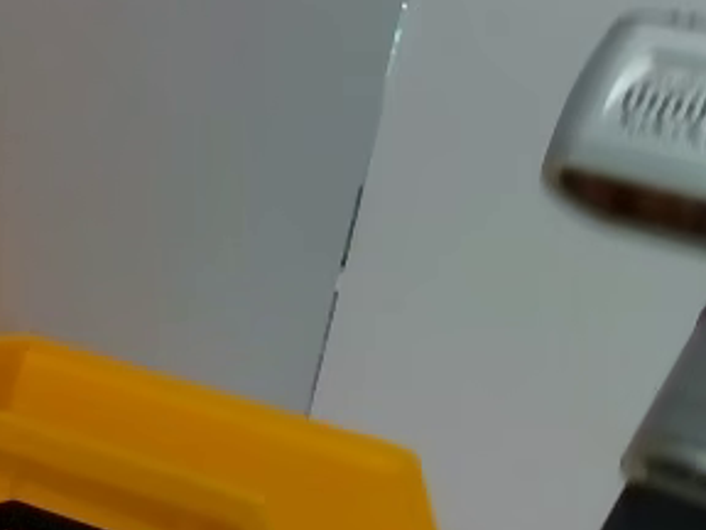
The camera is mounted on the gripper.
(1) What's the camera's distance to the bin located at x=167, y=489?
(1) 46.4 centimeters
(2) 27.8 centimeters
Solution: (1) 46.4 centimeters
(2) In three-dimensional space, how far apart are the point at x=444, y=128 and the point at x=528, y=231?
(1) 77.8 centimeters
(2) 8.1 centimeters
(3) 36.6 centimeters
(4) 17.2 centimeters
Solution: (2) 8.1 centimeters
(3) How far away from the viewer does the point at x=641, y=317 sit?
(1) 186.2 centimeters
(2) 84.7 centimeters
Solution: (2) 84.7 centimeters
(4) Where along the depth axis is the point at x=444, y=128, counting from the camera?
(1) 363.9 centimeters
(2) 88.9 centimeters
(3) 142.2 centimeters
(4) 227.5 centimeters
Solution: (2) 88.9 centimeters
